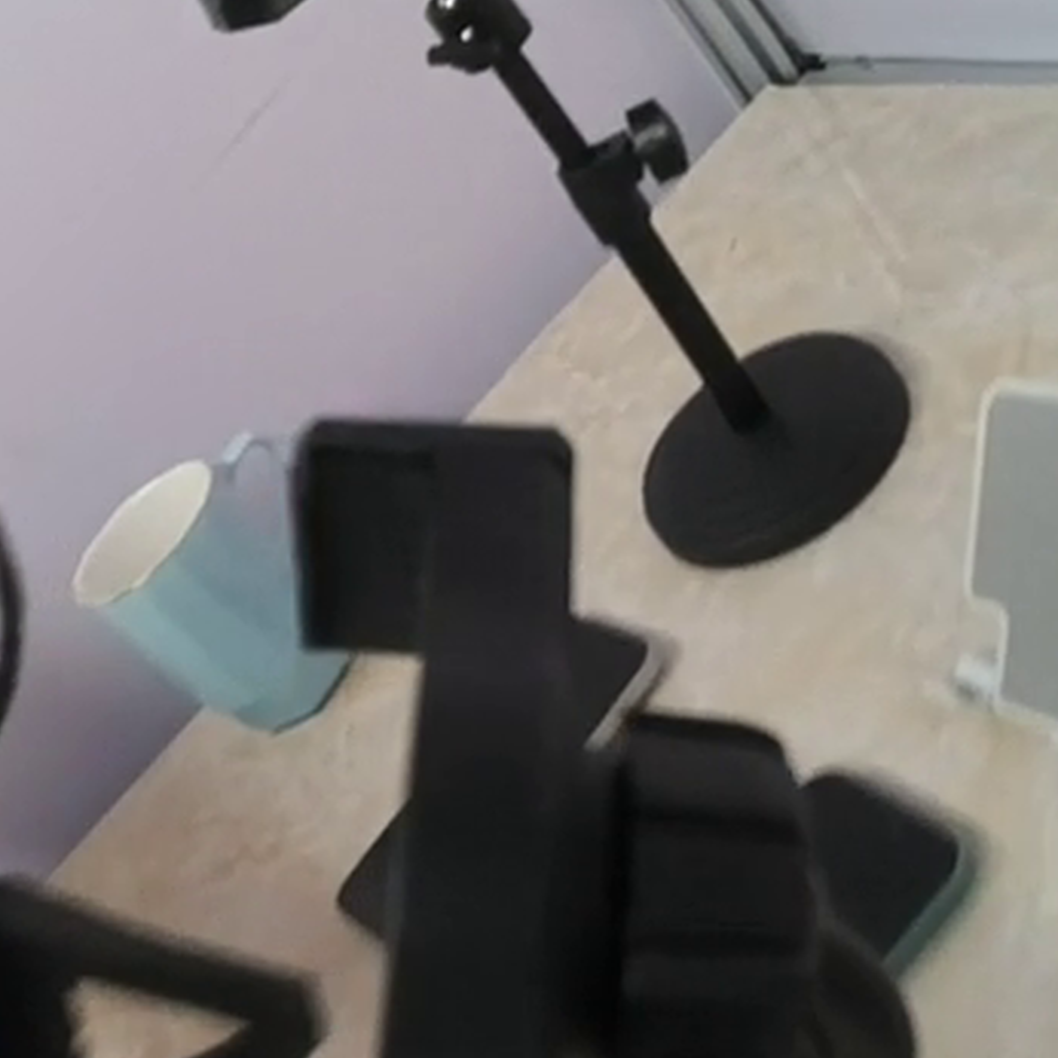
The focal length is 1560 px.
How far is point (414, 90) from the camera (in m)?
0.795
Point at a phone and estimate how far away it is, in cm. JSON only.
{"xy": [894, 860], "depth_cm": 42.1}
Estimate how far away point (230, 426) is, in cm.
80.4
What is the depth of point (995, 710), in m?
0.443
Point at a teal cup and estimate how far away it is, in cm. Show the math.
Position in the image: (188, 570)
Endpoints: (141, 490), (347, 667)
Size in the image = sqrt((347 - 141)^2 + (667 - 490)^2) = 272 px
True size: about 12.4 cm
Distance from the camera = focal length * true size / size in the image = 1560 * 12.4 / 272 = 71.1 cm
